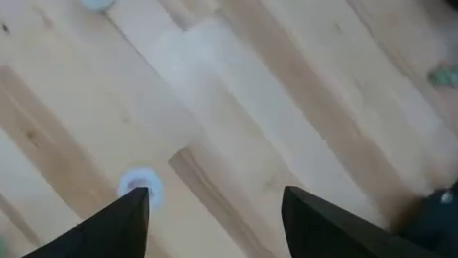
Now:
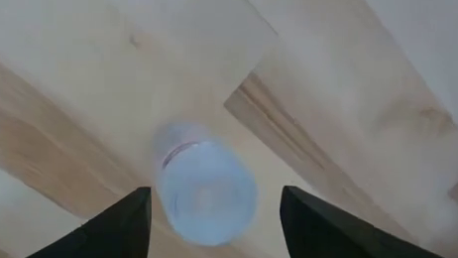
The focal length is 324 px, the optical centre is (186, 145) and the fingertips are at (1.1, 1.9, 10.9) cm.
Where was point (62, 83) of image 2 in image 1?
[86, 137]
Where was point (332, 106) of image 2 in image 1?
[235, 175]
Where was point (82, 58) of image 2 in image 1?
[99, 125]
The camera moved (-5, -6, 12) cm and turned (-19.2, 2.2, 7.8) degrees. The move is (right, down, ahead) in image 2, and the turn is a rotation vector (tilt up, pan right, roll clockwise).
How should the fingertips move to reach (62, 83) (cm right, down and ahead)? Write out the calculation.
Same point in image 1: (86, 137)
Lens distortion: small
Without the rotation = (86, 137) rotated by (19.2, -2.2, -7.8) degrees = (58, 39)
Parallax in y = 39 - 83 = -44 px
Pixels from centre = 39 - 145 = -106 px
Depth = (focal length * move down - pixels from centre * move ahead) / parallax = (324 * (-6) - (-106) * 12) / (-44) = (-1944 - (-1272)) / (-44) = -672 / (-44) = 15.3 cm
Right of the camera = (x - centre x) * depth / focal length = (62 - 186) * 15.3 / 324 = -5.9 cm
Down from the camera = (y - centre y) * depth / focal length = (83 - 145) * 15.3 / 324 = -2.9 cm
From the fingertips = (right, down, depth) - fingertips = (-5.9, -2.9, 15.3) - (1.1, 1.9, 10.9) = (-7.0, -4.8, 4.4) cm
Would the fingertips close on that exact spot? no
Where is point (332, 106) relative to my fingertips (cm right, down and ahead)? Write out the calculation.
Same point in image 1: (235, 175)
Lens distortion: small
Without the rotation = (235, 175) rotated by (19.2, -2.2, -7.8) degrees = (220, 59)
Parallax in x = 220 - 332 = -112 px
Pixels from centre = 220 - 186 = 34 px
Depth = (focal length * move right - pixels from centre * move ahead) / parallax = (324 * (-5) - 34 * 12) / (-112) = (-1620 - 408) / (-112) = -2028 / (-112) = 18.1 cm
Right of the camera = (x - centre x) * depth / focal length = (332 - 186) * 18.1 / 324 = 8.2 cm
Down from the camera = (y - centre y) * depth / focal length = (106 - 145) * 18.1 / 324 = -2.2 cm
From the fingertips = (right, down, depth) - fingertips = (8.2, -2.2, 18.1) - (1.1, 1.9, 10.9) = (7.1, -4.1, 7.2) cm
Would the fingertips close on that exact spot? no
